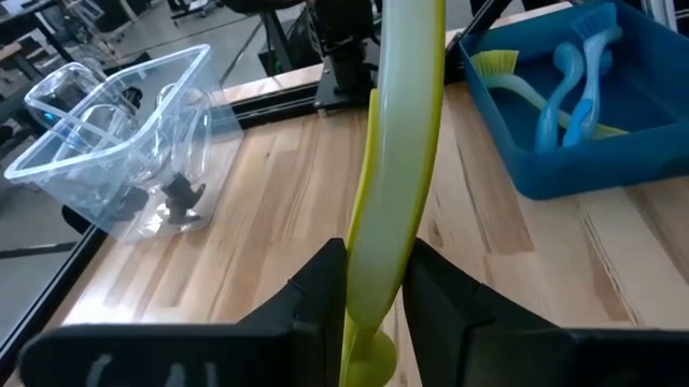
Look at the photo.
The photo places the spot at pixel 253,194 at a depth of 47.2 cm.
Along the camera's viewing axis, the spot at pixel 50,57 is 361.3 cm out.
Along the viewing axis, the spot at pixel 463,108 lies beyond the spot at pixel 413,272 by 38.0 cm.
